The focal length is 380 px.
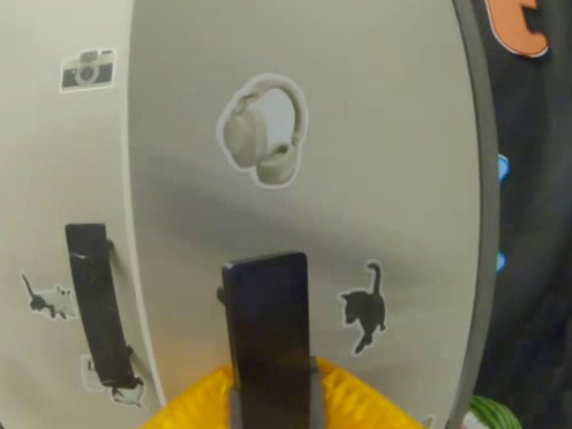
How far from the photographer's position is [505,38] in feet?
2.070

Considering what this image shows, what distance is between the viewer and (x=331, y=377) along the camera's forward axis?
0.403ft

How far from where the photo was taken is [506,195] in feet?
2.258

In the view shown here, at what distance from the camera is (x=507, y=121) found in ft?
2.176

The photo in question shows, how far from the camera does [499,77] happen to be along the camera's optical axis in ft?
2.126

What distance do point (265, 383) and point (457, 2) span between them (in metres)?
0.304

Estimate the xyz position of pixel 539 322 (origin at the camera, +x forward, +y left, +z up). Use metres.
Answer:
(0.746, -0.642, -0.310)

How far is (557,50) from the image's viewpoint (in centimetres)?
62.2

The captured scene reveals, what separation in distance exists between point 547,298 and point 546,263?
4.47 inches

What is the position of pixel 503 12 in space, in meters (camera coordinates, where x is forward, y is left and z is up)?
(0.620, -0.500, 0.520)

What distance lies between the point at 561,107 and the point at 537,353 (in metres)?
0.718

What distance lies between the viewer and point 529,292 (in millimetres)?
720

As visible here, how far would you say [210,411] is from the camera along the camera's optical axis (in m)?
0.101

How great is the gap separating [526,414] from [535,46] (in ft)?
3.797

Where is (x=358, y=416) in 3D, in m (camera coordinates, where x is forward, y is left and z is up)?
(0.096, -0.022, -0.070)

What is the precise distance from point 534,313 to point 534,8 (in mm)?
844

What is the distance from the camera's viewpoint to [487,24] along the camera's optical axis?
62.9cm
